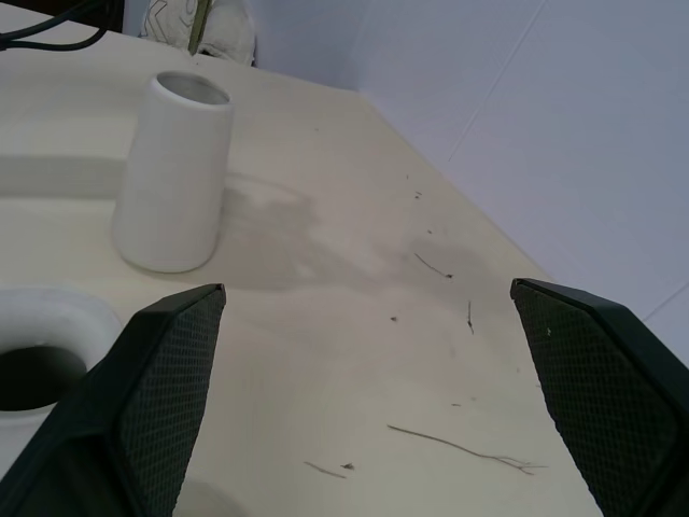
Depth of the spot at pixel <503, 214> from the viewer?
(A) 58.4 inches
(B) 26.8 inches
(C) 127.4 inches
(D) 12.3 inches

(B) 26.8 inches

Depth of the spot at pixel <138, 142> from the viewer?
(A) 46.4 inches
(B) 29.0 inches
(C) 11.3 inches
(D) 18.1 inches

(C) 11.3 inches

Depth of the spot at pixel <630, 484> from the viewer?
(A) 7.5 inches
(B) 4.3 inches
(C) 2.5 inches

(C) 2.5 inches

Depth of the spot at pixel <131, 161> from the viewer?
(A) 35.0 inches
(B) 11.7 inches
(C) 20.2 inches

(B) 11.7 inches

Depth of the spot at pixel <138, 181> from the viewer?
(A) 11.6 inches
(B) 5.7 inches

(A) 11.6 inches

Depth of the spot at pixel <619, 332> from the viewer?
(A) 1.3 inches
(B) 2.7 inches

(B) 2.7 inches

